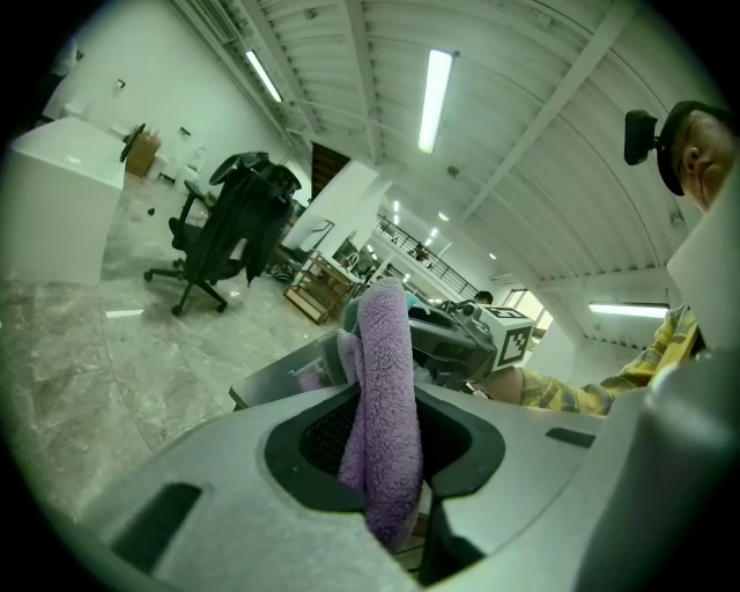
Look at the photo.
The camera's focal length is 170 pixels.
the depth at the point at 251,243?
Depth: 1048mm.
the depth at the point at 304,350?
Depth: 309mm.
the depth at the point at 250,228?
Depth: 926mm.
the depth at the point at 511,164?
Depth: 1282mm.
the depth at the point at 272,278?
Depth: 2500mm.
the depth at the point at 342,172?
Depth: 3134mm.
